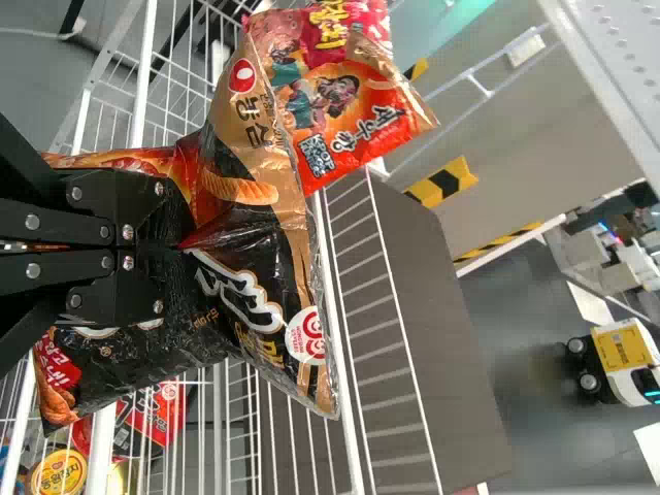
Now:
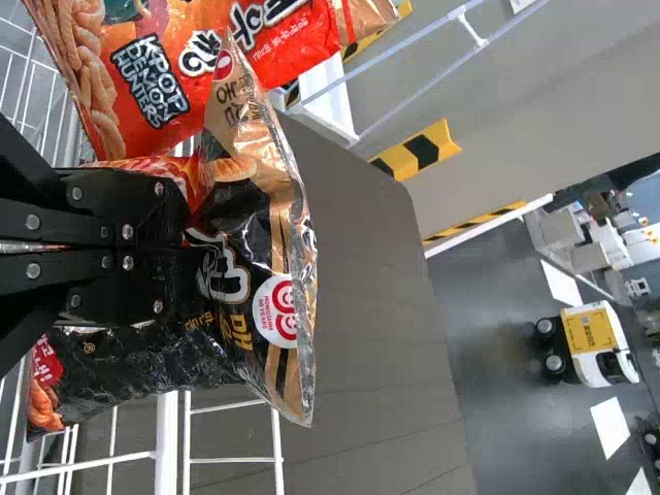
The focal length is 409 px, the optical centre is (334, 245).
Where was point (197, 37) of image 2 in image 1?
[339, 134]
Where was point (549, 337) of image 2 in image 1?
[581, 357]
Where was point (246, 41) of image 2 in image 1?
[366, 136]
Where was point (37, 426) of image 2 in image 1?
moved
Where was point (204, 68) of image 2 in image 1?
[343, 149]
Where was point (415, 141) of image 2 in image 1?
[438, 175]
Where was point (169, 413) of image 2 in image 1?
[331, 320]
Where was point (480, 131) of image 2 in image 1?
[493, 164]
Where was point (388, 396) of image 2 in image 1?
[433, 369]
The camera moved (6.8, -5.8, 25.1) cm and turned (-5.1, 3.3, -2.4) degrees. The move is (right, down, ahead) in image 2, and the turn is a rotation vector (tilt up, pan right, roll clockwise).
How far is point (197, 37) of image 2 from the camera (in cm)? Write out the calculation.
Match in image 1: (339, 134)
Lens distortion: small
With the camera's turn undone = (339, 134) rotated by (5.1, -3.3, 2.4) degrees = (321, 94)
Parallax in x = 321 - 197 = 124 px
Pixels from centre = 321 - 334 = -13 px
Depth = (focal length * move right - pixels from centre * move ahead) / parallax = (409 * 6.8 - (-13) * 25.1) / 124 = (2781.2 - (-326.3)) / 124 = 3107.5 / 124 = 25.1 cm
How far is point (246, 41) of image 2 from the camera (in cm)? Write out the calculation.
Match in image 1: (366, 136)
Lens distortion: small
With the camera's turn undone = (366, 136) rotated by (5.1, -3.3, 2.4) degrees = (348, 97)
Parallax in x = 348 - 246 = 102 px
Pixels from centre = 348 - 334 = 14 px
Depth = (focal length * move right - pixels from centre * move ahead) / parallax = (409 * 6.8 - 14 * 25.1) / 102 = (2781.2 - 351.4) / 102 = 2429.8 / 102 = 23.8 cm
